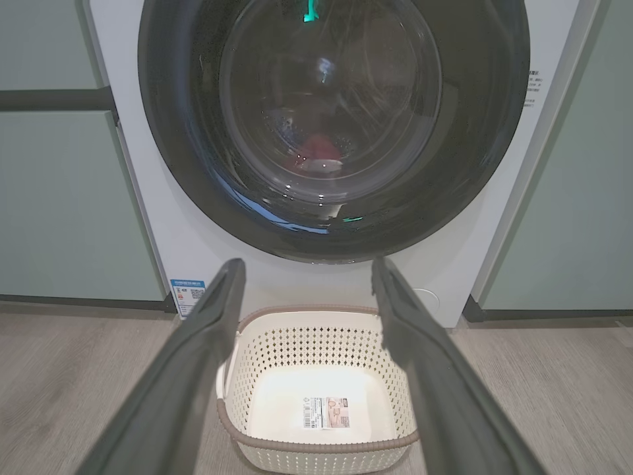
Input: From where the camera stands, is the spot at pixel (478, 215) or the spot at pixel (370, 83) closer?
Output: the spot at pixel (370, 83)
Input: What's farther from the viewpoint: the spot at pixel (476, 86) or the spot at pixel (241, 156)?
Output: the spot at pixel (241, 156)
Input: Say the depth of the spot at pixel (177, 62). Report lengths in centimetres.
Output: about 39.2cm
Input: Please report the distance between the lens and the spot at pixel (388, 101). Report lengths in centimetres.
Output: about 45.1cm
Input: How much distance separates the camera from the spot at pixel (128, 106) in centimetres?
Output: about 44.4cm
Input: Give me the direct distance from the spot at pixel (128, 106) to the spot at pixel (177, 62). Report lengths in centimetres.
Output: about 11.1cm
